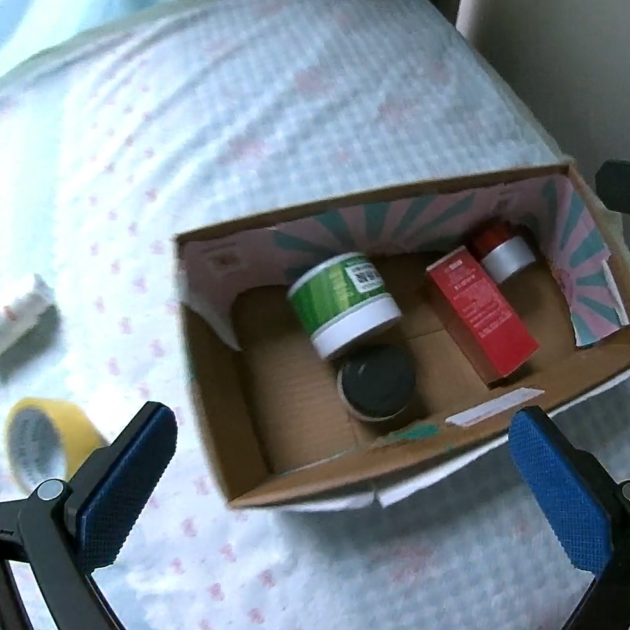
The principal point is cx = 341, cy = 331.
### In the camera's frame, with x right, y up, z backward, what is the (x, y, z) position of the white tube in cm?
(-30.0, -1.1, -26.3)

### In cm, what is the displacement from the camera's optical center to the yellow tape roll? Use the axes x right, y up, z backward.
(-26.3, -11.8, -25.8)

